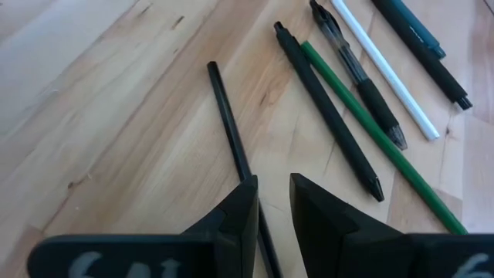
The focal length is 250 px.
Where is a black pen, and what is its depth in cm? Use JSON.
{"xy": [366, 174], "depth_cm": 15.1}
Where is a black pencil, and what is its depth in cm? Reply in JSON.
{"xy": [266, 246], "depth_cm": 13.1}
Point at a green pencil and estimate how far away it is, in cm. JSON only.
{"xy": [407, 170], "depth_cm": 15.9}
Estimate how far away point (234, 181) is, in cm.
14.4
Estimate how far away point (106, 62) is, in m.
0.17
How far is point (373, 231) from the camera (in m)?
0.06
